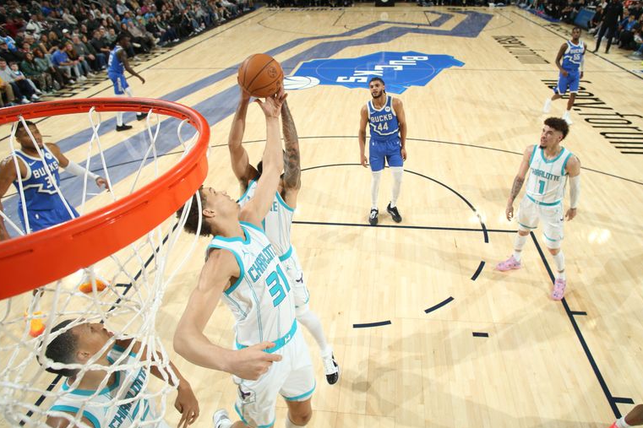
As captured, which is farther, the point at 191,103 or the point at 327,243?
the point at 191,103

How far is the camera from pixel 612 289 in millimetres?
4070

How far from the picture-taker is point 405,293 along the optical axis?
410cm

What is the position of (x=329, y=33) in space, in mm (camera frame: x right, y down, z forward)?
(315, -6751, 15847)

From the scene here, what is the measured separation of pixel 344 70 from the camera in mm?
11352

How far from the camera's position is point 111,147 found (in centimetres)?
746

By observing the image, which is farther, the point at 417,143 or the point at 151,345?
the point at 417,143

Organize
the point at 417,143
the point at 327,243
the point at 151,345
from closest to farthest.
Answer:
the point at 151,345 < the point at 327,243 < the point at 417,143

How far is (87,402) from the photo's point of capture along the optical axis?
1.57 metres

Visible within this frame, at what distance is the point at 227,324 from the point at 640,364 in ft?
11.0

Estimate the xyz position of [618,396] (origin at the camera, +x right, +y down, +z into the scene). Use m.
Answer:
(2.14, 1.32, 3.11)

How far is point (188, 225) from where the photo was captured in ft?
6.85

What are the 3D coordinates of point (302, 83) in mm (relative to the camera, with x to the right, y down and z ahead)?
(-478, -3218, 10429)

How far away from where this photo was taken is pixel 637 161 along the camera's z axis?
20.7 feet

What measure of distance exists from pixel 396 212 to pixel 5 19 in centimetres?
1404

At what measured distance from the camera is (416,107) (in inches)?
342

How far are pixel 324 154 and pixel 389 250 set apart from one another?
2620mm

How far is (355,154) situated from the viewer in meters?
6.83

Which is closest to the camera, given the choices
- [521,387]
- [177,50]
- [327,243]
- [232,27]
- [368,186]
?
[521,387]

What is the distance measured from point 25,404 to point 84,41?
43.9ft

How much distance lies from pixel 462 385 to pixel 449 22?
1727 centimetres

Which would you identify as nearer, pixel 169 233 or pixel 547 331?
pixel 169 233

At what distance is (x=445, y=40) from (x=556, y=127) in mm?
12323
